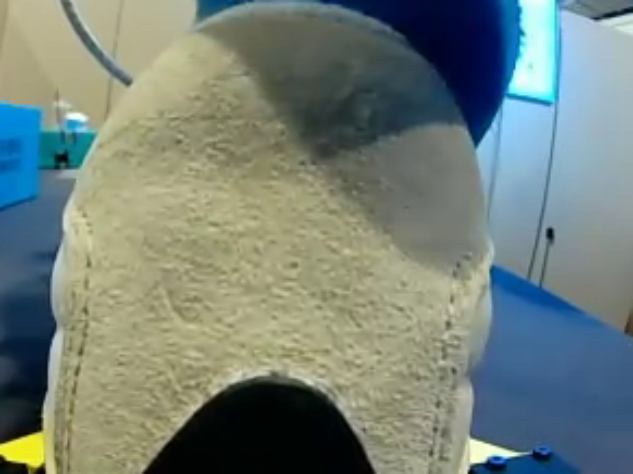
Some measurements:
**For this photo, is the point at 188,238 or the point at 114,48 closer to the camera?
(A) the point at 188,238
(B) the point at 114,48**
(A) the point at 188,238

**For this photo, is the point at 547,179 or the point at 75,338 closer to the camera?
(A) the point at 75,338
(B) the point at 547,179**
(A) the point at 75,338

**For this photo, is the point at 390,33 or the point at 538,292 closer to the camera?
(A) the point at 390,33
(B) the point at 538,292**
(A) the point at 390,33

